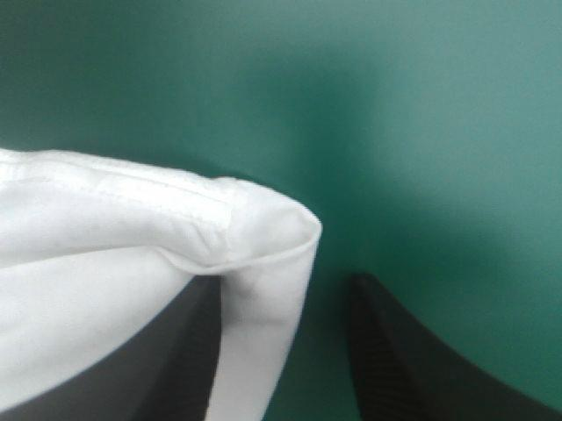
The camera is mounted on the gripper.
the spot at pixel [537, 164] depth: 11 cm
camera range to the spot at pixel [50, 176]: 11 cm
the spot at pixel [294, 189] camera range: 11 cm
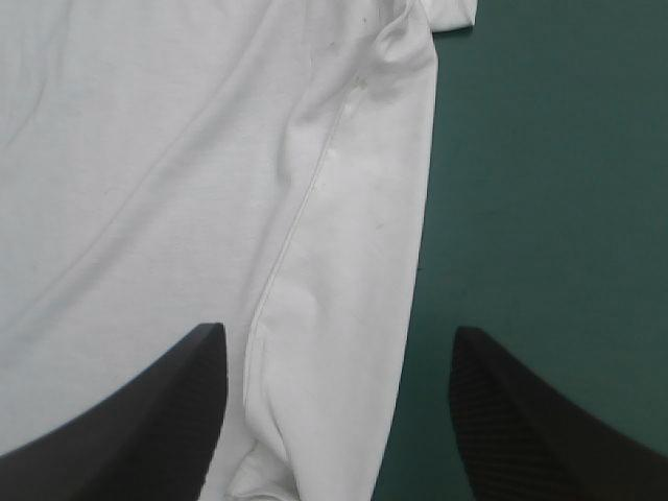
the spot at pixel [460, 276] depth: 32 cm
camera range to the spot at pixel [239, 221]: 33 cm
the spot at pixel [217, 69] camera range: 36 cm
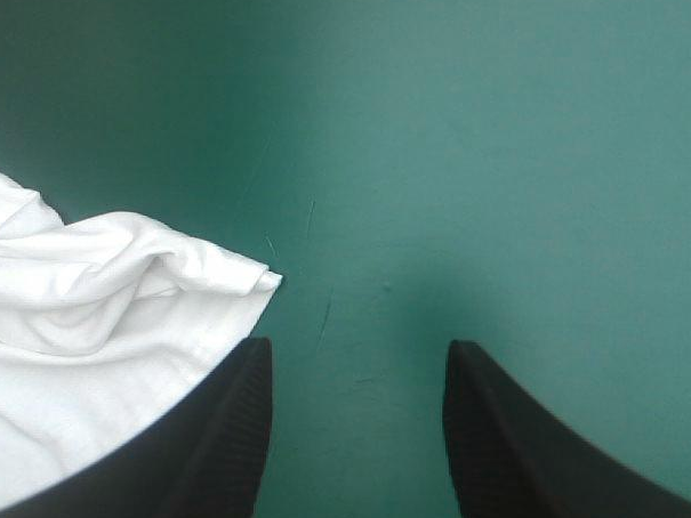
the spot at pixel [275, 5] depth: 35 cm
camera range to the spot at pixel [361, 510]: 33 cm
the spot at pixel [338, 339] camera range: 34 cm
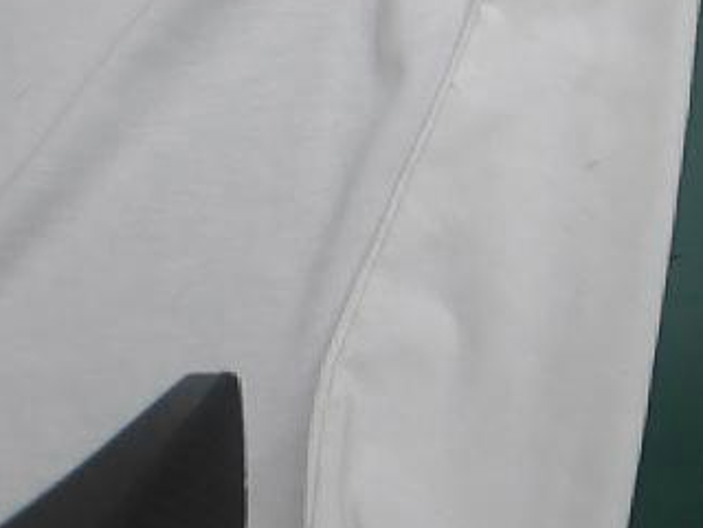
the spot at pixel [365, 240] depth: 33 cm
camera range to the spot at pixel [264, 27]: 34 cm
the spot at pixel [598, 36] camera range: 32 cm
